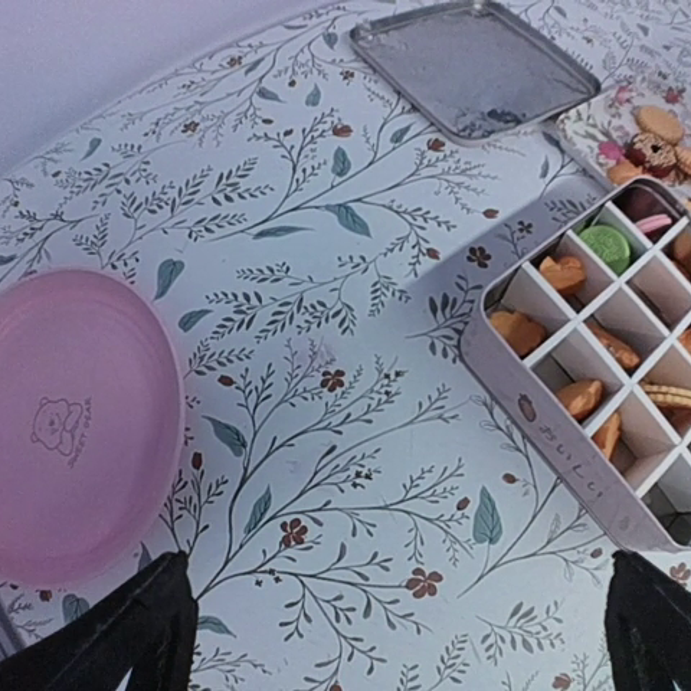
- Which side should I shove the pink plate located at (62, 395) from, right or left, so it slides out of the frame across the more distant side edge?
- Left
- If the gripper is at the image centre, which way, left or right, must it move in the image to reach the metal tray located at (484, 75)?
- Right
